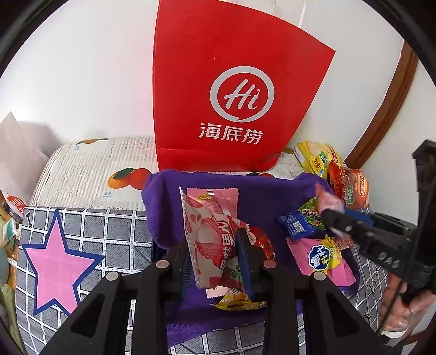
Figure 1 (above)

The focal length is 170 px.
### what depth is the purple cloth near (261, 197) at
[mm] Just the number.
281

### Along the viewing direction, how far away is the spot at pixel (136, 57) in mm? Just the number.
199

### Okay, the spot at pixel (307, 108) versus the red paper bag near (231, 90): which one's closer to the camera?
red paper bag near (231, 90)

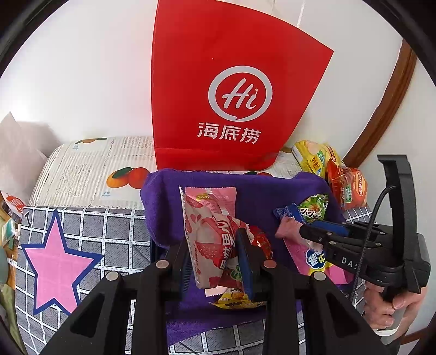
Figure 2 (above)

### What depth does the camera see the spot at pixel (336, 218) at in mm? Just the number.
264

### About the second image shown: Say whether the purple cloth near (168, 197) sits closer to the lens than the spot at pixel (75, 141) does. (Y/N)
Y

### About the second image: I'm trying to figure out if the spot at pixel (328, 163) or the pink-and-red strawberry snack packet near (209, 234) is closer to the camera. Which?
pink-and-red strawberry snack packet near (209, 234)

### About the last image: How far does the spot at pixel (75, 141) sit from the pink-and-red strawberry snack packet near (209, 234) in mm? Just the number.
404

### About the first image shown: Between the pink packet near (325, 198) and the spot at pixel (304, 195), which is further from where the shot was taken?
spot at pixel (304, 195)

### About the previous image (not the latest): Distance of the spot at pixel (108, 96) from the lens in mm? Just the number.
242

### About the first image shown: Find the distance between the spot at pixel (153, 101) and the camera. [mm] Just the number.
180

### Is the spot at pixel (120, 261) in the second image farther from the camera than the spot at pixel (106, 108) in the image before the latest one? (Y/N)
N

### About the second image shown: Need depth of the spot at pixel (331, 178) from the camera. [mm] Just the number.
317

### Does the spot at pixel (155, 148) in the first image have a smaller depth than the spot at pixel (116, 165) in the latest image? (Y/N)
N

